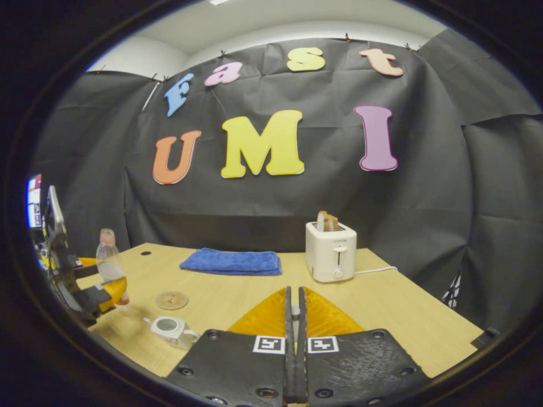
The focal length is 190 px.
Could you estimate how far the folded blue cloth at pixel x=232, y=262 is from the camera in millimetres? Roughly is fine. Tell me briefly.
The distance from the camera to the folded blue cloth at pixel x=232, y=262 is 609 mm.
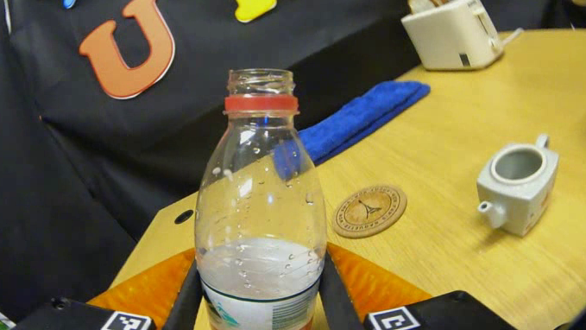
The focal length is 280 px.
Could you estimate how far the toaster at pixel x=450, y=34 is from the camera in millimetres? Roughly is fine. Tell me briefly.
The distance from the camera to the toaster at pixel x=450, y=34 is 420 mm.
